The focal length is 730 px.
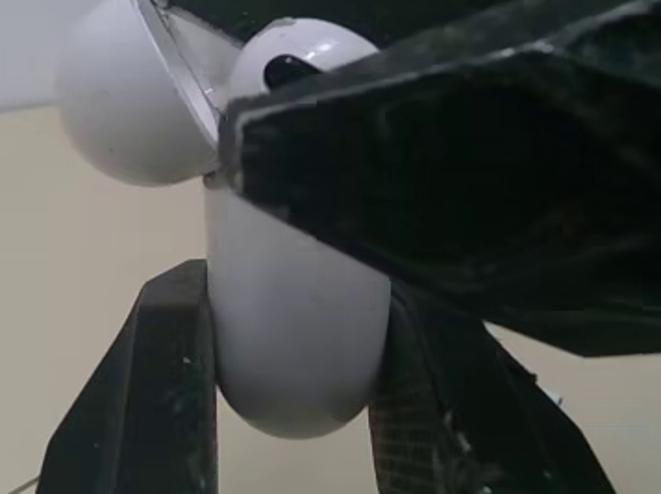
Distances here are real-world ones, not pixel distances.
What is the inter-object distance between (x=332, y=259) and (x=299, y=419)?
0.019m

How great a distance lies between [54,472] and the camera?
0.060 meters

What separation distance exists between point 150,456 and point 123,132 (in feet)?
0.092

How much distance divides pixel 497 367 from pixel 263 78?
0.114ft

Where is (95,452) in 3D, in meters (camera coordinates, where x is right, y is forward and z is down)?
(-0.020, 0.060, 0.017)

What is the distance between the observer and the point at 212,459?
0.062 metres

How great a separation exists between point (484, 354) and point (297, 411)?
20 mm

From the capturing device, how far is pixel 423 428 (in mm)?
69

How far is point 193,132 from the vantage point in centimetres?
6.2

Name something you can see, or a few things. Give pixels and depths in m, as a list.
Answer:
- white earbud case (295, 352): 0.073 m

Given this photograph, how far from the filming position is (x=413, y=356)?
73 millimetres

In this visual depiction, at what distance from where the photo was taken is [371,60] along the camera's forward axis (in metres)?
0.059

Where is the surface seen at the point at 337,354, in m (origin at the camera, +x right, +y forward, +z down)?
(0.001, 0.074, 0.011)

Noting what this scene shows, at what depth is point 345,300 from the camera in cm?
7.2

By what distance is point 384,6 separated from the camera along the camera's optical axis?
0.074 metres
